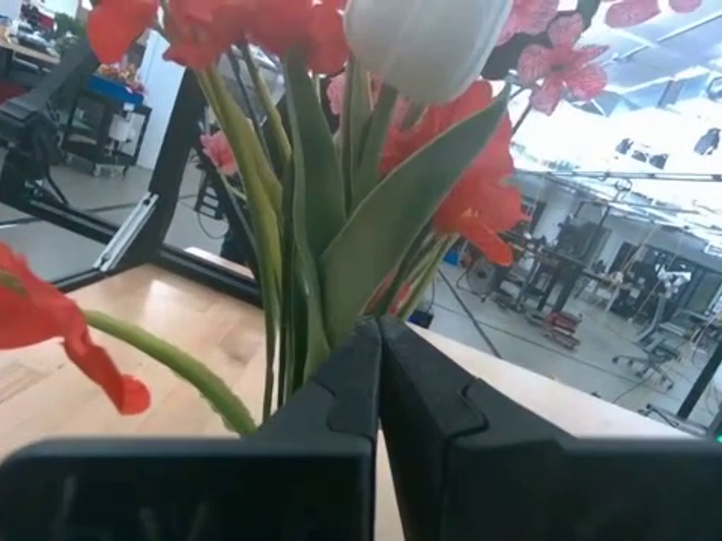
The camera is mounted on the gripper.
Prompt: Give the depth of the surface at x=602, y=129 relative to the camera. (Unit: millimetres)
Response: 4420mm

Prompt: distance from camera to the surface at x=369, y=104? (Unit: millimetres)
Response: 116mm

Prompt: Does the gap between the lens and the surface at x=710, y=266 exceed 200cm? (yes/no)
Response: yes

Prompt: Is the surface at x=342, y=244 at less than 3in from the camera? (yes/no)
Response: no

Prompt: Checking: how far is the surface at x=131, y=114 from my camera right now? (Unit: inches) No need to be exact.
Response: 148in

